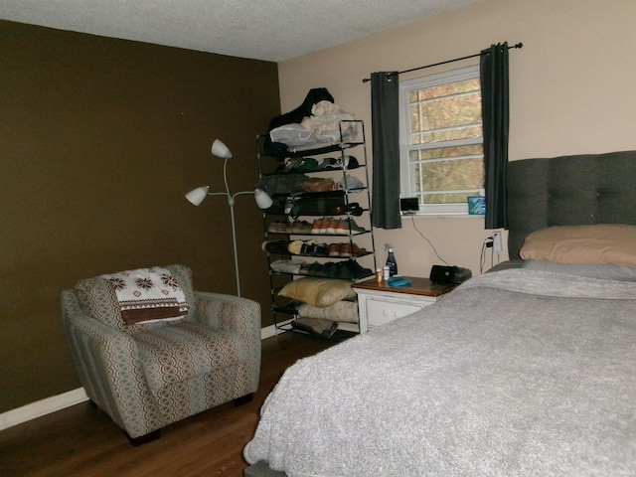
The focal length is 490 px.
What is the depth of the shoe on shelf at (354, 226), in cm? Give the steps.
Opposite edges: (341, 220), (365, 231)
Actual size ≈ 21.0 cm
Size in pixels = sqrt((365 - 341)^2 + (231 - 220)^2) = 26 px
Depth = focal length * actual size / size in pixels = 490 * 21.0 / 26 = 395.8 cm
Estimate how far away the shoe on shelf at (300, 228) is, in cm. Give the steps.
Opposite edges: (290, 227), (311, 227)
Actual size ≈ 17.8 cm
Size in pixels = 311 - 290 = 21 px
Depth = focal length * actual size / size in pixels = 490 * 17.8 / 21 = 415.3 cm
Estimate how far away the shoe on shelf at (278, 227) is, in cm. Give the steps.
Opposite edges: (268, 226), (288, 228)
Actual size ≈ 17.3 cm
Size in pixels = sqrt((288 - 268)^2 + (228 - 226)^2) = 20 px
Depth = focal length * actual size / size in pixels = 490 * 17.3 / 20 = 423.9 cm
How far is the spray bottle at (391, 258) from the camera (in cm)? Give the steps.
Opposite edges: (387, 243), (393, 276)
Actual size ≈ 24.8 cm
Size in pixels = sqrt((393 - 387)^2 + (276 - 243)^2) = 34 px
Depth = focal length * actual size / size in pixels = 490 * 24.8 / 34 = 357.4 cm
